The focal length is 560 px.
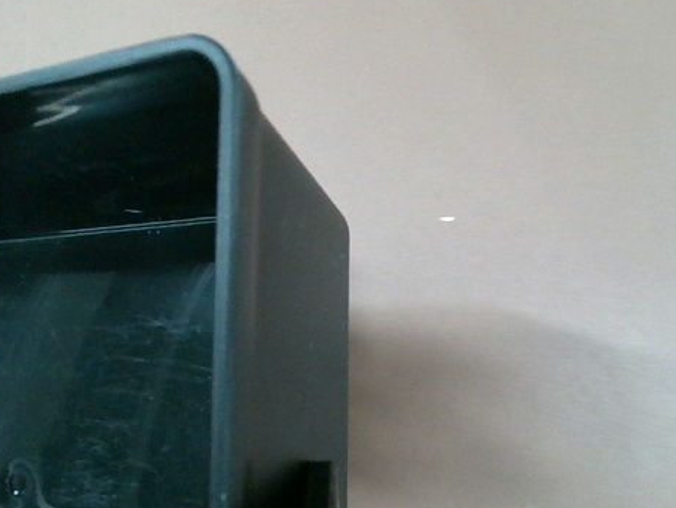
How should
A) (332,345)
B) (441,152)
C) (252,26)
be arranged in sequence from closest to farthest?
1. (332,345)
2. (441,152)
3. (252,26)

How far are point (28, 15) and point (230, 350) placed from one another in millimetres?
433

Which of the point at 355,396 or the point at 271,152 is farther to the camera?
the point at 355,396

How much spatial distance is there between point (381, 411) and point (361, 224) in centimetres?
10.0

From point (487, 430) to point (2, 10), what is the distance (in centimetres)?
46.1

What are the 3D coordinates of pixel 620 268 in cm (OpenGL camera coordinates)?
(13.3, -0.7, -26.5)

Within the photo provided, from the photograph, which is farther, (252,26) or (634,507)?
(252,26)

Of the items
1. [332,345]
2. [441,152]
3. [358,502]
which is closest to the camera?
[332,345]

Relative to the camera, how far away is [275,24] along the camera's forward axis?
1.164 ft

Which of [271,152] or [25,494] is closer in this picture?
[271,152]

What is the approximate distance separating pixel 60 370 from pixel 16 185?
95mm

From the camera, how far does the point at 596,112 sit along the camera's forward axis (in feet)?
0.93

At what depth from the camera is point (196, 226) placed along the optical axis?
234 millimetres

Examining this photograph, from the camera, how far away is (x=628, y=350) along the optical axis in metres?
0.26

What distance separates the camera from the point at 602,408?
0.26 meters

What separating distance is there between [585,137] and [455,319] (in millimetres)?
110

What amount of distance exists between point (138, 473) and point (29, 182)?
0.402 feet

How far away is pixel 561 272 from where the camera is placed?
10.75 inches

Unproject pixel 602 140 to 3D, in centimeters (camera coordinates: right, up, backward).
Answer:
(13.0, 5.5, -28.0)

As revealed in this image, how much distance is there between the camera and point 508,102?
0.980 feet

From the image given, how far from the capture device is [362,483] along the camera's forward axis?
0.927 ft

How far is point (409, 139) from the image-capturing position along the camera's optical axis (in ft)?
1.02

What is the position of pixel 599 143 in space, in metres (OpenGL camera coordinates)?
(0.129, 0.054, -0.280)
